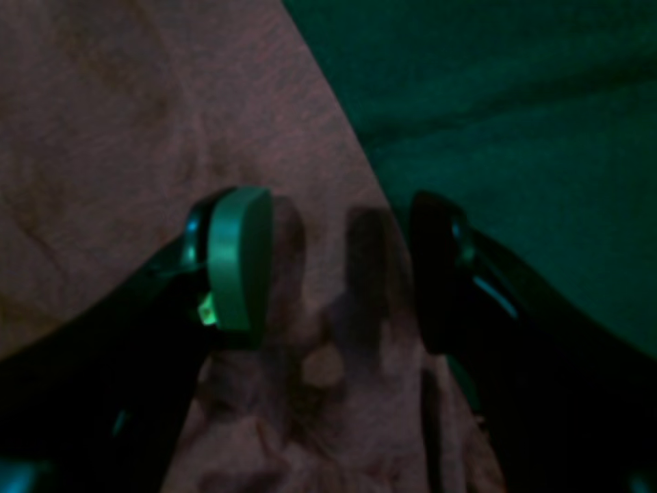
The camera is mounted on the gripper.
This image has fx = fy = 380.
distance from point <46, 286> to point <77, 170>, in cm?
4.5cm
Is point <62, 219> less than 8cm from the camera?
No
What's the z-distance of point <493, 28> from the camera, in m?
0.129m
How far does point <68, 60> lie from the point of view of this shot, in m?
0.132m
